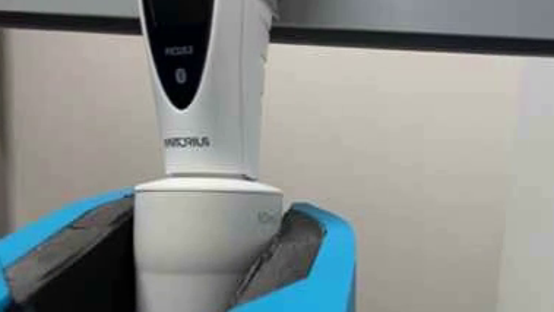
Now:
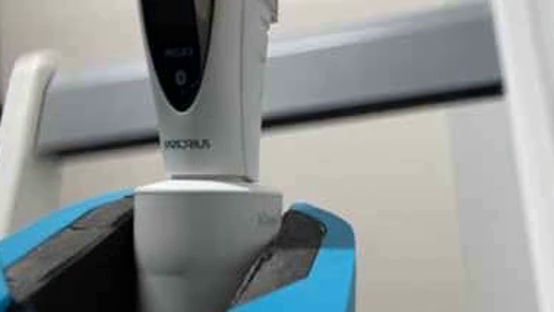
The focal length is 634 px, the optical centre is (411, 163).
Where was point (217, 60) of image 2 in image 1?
moved
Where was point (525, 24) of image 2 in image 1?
out of view
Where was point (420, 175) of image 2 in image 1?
hidden
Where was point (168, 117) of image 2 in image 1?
moved
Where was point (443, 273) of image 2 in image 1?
[478, 161]
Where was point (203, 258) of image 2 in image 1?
moved
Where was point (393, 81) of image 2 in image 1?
[485, 5]
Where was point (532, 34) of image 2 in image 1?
out of view
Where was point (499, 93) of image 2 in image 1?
out of view
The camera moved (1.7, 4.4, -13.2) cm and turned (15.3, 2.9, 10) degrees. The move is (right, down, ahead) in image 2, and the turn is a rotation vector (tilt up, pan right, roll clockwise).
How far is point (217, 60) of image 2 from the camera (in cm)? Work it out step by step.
Match in image 1: it moved, so can't triangulate
Depth ≈ 11.7 cm
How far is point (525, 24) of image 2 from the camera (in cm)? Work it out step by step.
Match in image 1: out of view, so can't triangulate
Depth ≈ 31.2 cm
